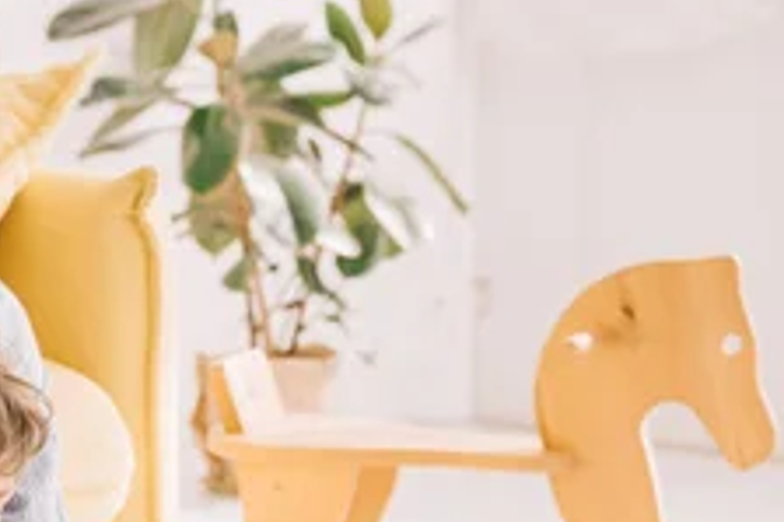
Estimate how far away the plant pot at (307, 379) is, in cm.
423.0
